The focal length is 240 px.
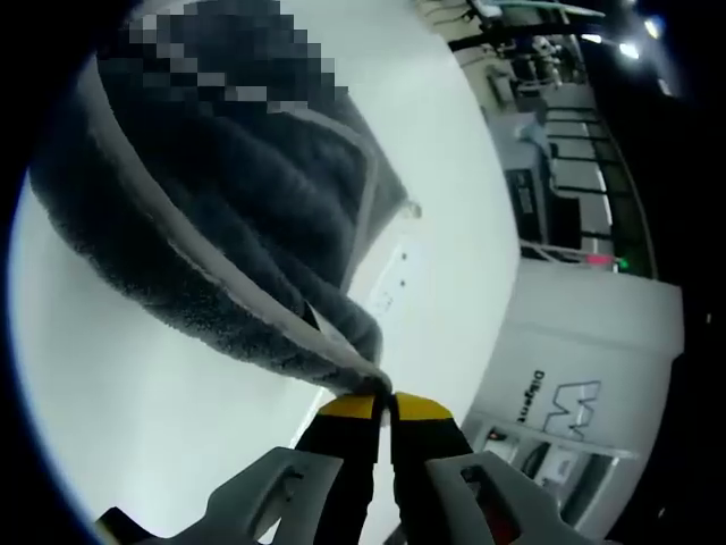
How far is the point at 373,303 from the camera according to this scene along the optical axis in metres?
0.27

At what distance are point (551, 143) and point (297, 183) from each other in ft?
9.02

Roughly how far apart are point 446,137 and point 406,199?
0.18 m

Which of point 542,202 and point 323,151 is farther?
point 542,202

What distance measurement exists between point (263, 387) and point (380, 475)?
332 millimetres

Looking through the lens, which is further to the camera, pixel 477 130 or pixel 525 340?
pixel 525 340

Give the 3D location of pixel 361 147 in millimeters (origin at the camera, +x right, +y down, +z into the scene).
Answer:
(-15, -133, 205)

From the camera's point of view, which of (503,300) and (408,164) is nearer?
(408,164)

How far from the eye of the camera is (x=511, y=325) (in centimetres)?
225.3

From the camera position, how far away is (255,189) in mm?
138

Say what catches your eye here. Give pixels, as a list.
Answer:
- white wall (590, 341)

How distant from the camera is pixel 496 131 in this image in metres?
1.78

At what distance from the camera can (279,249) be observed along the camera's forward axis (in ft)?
0.52

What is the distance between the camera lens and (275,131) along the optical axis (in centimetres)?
14.1

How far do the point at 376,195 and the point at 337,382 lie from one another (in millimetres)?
192

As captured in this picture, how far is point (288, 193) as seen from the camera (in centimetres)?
15.6

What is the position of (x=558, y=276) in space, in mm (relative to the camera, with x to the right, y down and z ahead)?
(2038, -94, 2134)

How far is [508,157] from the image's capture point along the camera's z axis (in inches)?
64.60
